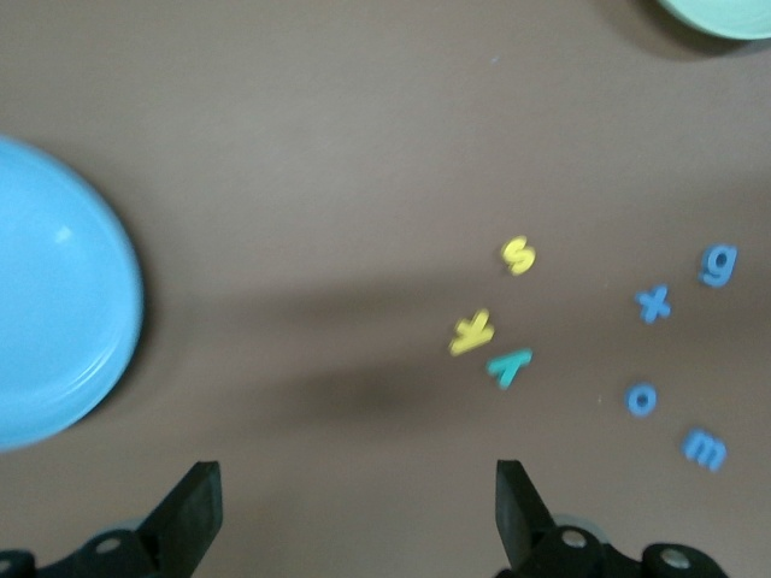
How should the TCP move vertically in its camera image, up or down, to point straight at the blue plate at (70, 285)? Answer: up
left or right of the gripper, the blue plate at (70, 285)? Answer: left
would 200 mm of forward travel leave the gripper short of the blue plate at (70, 285) Answer: No.
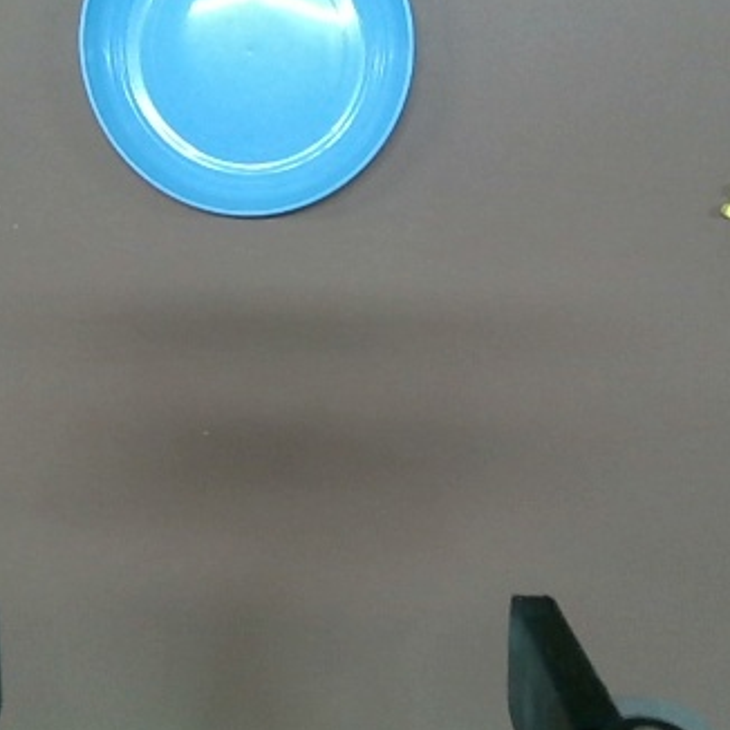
How should the TCP move vertically in its camera image, up or down, to point straight at the blue plate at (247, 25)? Answer: up
left or right of the gripper, the blue plate? Answer: left
would 200 mm of forward travel leave the gripper short of the blue plate Answer: Yes.
